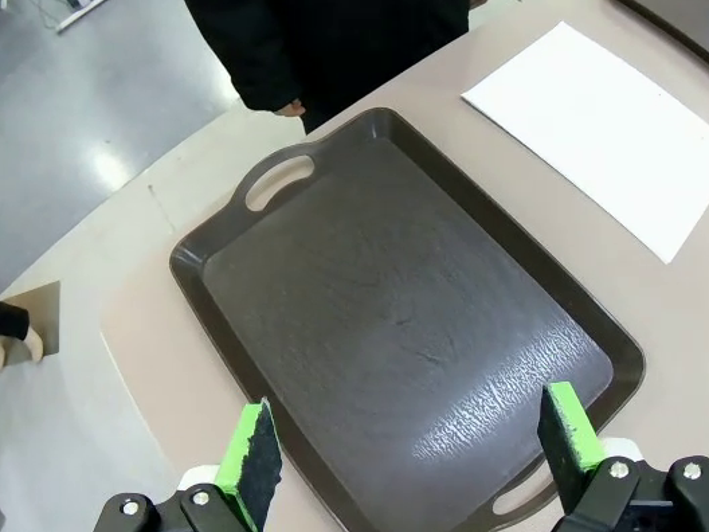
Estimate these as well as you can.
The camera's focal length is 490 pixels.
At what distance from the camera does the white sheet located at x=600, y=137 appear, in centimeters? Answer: 48.8
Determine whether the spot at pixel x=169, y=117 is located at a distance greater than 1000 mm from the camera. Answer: Yes.
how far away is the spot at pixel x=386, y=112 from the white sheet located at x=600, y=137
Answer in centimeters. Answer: 24.7
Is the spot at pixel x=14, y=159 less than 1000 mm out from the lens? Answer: No.
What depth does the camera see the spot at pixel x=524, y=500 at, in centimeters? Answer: 35.6
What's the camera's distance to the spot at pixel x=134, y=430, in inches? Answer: 53.3
